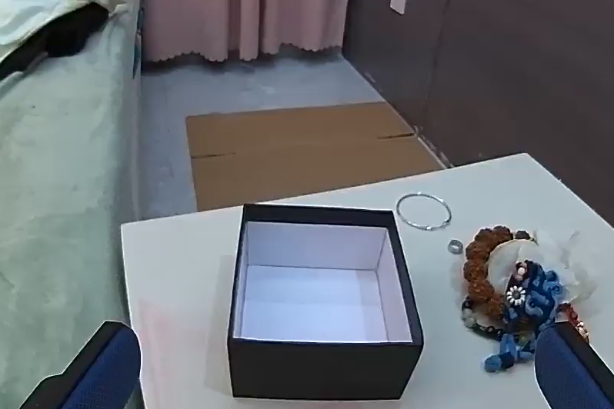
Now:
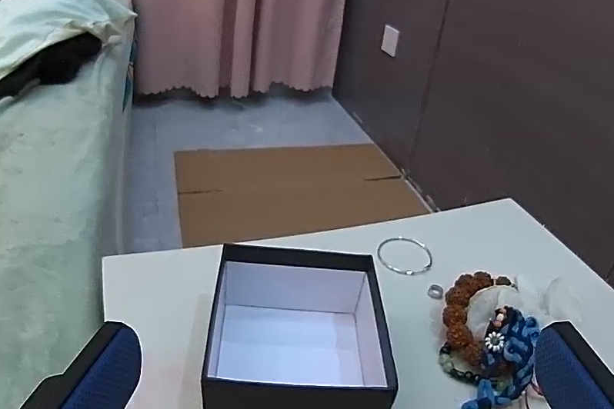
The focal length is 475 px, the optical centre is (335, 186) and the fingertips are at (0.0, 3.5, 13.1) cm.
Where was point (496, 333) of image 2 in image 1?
[517, 287]
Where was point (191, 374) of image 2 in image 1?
[217, 336]
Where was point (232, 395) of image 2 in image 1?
[258, 355]
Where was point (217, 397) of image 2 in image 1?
[243, 358]
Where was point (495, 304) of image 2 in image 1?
[515, 258]
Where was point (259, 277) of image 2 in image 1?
[281, 236]
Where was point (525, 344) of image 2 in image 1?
[546, 298]
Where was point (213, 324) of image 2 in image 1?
[237, 285]
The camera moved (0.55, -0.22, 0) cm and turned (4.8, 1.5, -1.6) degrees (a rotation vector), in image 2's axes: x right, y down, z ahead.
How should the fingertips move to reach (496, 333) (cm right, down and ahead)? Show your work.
Match in image 1: (517, 287)
Lens distortion: too large to triangulate
Estimated depth ~ 30.7 cm
Right of the camera ~ 11.3 cm
Down from the camera ~ 10.3 cm
Offset = (right, down, depth) - fingertips = (11.3, 10.3, 30.7) - (0.0, 3.5, 13.1) = (11.3, 6.8, 17.6) cm
Between the fingers? no
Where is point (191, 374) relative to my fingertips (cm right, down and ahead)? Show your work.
Match in image 1: (217, 336)
Lens distortion: too large to triangulate
Estimated depth ~ 28.0 cm
Right of the camera ~ -9.3 cm
Down from the camera ~ 12.2 cm
Offset = (right, down, depth) - fingertips = (-9.3, 12.2, 28.0) - (0.0, 3.5, 13.1) = (-9.3, 8.7, 14.9) cm
Between the fingers? no
